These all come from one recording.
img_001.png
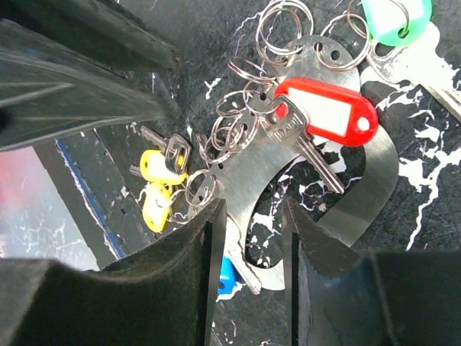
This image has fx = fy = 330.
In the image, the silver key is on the right.
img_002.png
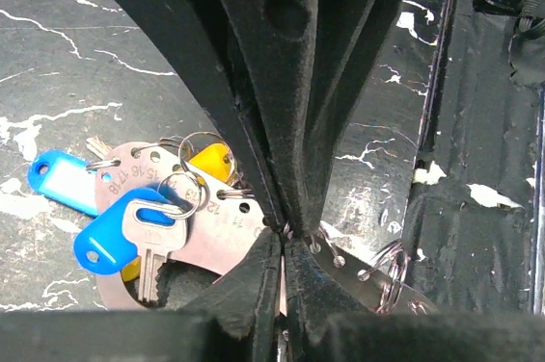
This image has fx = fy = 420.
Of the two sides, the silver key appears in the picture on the left.
